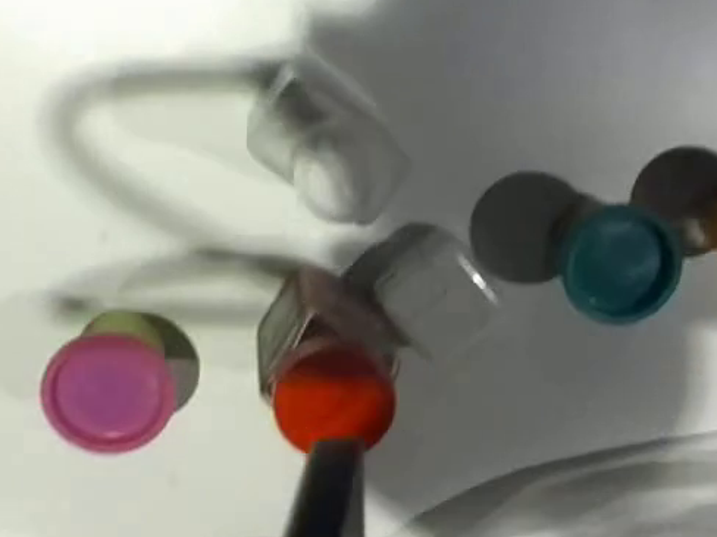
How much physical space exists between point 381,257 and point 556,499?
140 mm

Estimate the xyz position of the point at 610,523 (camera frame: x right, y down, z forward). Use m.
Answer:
(0.116, 0.117, 0.482)

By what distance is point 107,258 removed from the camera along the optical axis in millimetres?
471

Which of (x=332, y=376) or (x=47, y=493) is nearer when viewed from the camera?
(x=332, y=376)

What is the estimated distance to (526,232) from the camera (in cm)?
48.2

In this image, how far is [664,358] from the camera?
505 millimetres

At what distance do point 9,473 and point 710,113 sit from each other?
0.352 metres

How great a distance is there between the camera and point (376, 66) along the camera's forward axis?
45.7 centimetres

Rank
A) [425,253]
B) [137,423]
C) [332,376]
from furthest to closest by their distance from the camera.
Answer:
1. [425,253]
2. [137,423]
3. [332,376]

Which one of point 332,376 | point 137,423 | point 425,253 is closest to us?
point 332,376

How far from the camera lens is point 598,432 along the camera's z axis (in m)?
0.513

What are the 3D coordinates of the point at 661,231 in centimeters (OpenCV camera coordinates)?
(12.2, -1.5, 42.6)

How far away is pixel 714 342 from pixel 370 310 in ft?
0.555

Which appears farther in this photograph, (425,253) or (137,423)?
(425,253)

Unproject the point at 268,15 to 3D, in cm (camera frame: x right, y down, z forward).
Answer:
(-3.6, -10.2, 44.9)

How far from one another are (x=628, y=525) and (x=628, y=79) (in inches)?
7.93

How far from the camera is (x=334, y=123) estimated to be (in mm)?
370

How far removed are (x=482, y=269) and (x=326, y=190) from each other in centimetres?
15.1

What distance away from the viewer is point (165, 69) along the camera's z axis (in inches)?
17.80

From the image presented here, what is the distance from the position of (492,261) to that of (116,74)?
17.8 centimetres

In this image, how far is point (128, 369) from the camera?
42.2 cm

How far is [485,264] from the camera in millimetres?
485

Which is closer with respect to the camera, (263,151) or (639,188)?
(263,151)
